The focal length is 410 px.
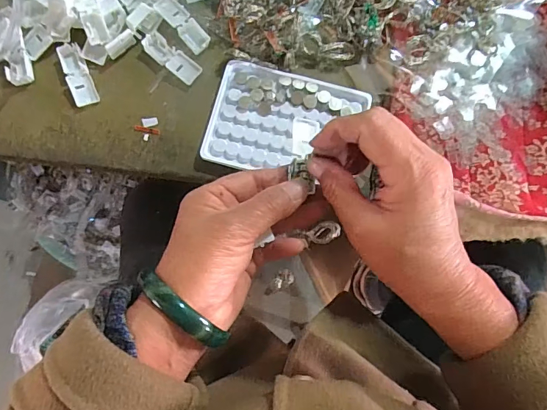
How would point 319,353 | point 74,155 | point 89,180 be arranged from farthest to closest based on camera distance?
point 89,180 > point 319,353 > point 74,155

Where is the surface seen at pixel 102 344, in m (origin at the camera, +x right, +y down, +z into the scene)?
(-0.093, 0.076, 0.225)

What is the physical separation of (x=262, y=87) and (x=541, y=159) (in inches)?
9.59

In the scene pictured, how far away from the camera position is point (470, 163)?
13.66 inches

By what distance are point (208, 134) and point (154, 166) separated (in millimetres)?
53

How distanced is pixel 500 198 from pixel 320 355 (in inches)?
8.16

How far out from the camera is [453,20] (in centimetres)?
35.3

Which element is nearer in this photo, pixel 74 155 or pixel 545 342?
pixel 545 342

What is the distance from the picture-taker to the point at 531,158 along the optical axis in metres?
0.349

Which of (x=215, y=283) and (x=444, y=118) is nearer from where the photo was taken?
(x=215, y=283)

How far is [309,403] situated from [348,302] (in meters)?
0.233

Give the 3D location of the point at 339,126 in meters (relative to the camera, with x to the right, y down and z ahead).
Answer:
(0.038, -0.046, 0.240)

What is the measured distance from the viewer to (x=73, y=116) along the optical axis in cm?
35.6

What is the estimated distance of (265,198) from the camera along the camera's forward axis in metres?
0.267

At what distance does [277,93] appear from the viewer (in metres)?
0.353

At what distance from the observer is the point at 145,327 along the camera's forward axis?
0.234 metres

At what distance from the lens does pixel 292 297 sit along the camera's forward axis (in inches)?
40.14

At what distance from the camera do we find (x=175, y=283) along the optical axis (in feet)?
0.784

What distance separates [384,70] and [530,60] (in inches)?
4.93

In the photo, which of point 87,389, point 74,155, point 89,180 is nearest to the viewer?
point 87,389

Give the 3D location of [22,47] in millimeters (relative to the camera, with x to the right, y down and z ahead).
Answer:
(-214, -134, 352)

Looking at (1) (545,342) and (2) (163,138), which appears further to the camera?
(2) (163,138)

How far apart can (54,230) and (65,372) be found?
2.002 ft
